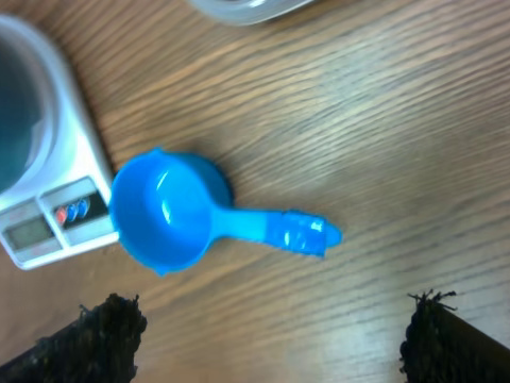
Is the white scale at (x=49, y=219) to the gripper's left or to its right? left
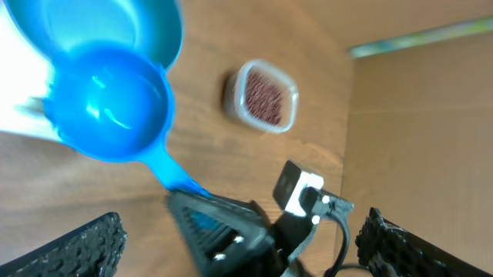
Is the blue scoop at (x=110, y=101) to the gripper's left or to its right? left
